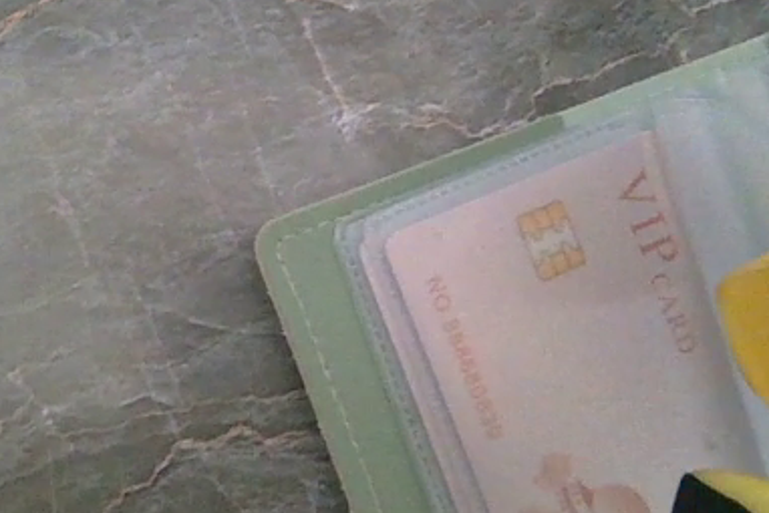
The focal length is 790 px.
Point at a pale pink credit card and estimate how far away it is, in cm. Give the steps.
Pixel: (556, 298)
Edges: (474, 478), (737, 397)
Span in pixels = √((737 − 474)² + (478 − 397)²) = 275 px
Physical span ≈ 4.7 cm
Depth = focal length × physical span / span in pixels = 790 × 4.7 / 275 = 13.5 cm
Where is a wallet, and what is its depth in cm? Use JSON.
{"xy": [498, 310], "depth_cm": 12.7}
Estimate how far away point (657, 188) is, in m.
0.13
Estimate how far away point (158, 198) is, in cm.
13.4
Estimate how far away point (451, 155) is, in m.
0.14
